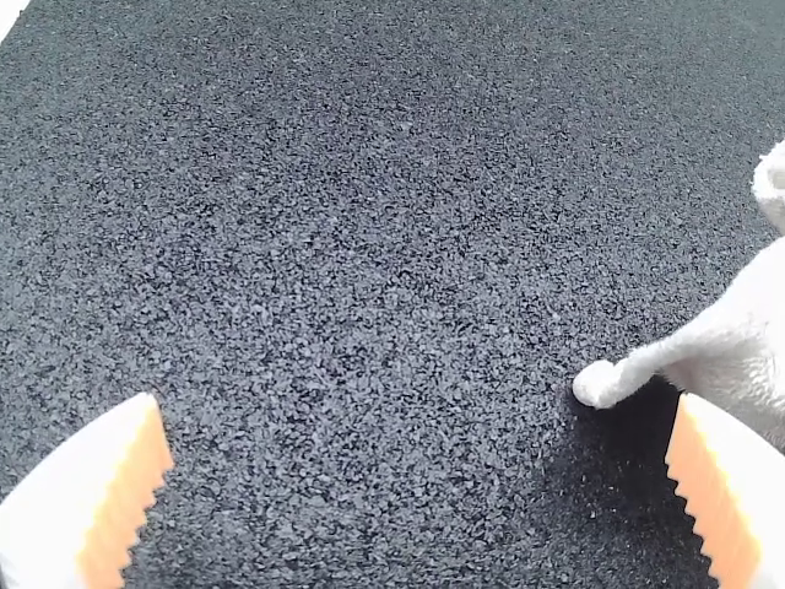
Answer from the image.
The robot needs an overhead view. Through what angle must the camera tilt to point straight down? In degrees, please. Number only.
34
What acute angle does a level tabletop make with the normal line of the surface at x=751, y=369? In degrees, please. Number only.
13
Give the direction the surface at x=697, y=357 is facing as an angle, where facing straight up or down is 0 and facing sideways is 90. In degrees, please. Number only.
88
